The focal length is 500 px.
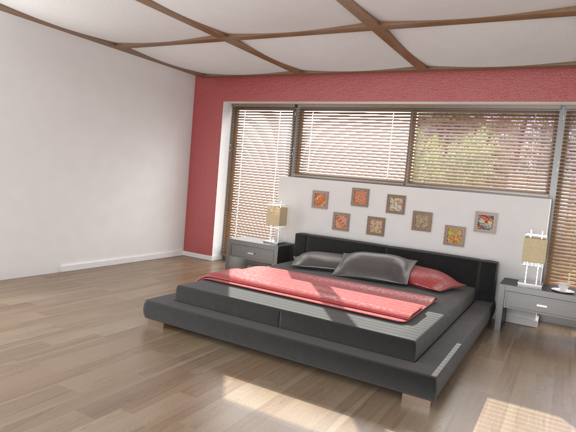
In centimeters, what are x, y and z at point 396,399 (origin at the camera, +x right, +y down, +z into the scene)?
(61, 104, 283)

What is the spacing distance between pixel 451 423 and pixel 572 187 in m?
3.13

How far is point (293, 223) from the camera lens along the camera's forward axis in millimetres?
5909

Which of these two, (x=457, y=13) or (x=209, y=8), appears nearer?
(x=457, y=13)

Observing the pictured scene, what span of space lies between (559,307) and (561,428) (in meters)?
1.79

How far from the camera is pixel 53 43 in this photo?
489 centimetres

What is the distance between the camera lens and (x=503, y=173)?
5.08 m

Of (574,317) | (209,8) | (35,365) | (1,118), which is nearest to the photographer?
(35,365)

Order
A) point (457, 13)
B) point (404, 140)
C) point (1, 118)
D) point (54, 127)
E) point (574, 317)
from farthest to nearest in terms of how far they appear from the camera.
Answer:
1. point (404, 140)
2. point (54, 127)
3. point (1, 118)
4. point (574, 317)
5. point (457, 13)

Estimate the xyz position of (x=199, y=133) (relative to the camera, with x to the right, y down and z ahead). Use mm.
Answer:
(-1191, -1107, 6704)

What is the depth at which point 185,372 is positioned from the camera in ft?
9.65

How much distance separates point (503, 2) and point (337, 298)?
7.12 ft

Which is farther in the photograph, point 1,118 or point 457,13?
point 1,118

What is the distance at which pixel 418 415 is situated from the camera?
8.66 ft

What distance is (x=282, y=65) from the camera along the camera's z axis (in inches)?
208

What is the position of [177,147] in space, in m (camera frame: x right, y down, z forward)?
(-1.45, -0.90, 6.57)

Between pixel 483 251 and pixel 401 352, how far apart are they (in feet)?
7.66

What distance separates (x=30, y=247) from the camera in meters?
4.93

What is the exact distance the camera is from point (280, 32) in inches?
160

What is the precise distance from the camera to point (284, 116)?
20.7ft

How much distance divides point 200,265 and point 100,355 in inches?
126

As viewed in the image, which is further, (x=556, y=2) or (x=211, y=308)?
(x=211, y=308)

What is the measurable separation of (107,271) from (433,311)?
352 cm
